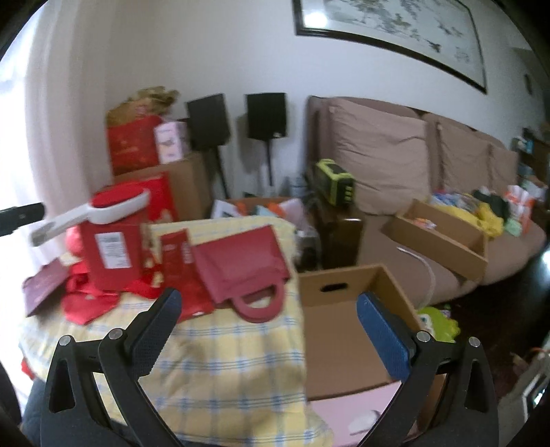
range offset the surface at [404, 178] behind the surface at [198, 347] ... 568 mm
the surface at [437, 313] camera depth ... 458 mm
which farther the surface at [405, 320] vs the surface at [131, 294] ... the surface at [405, 320]
the surface at [195, 121] z-depth ... 746 mm
the surface at [316, 220] observed depth ... 704 mm
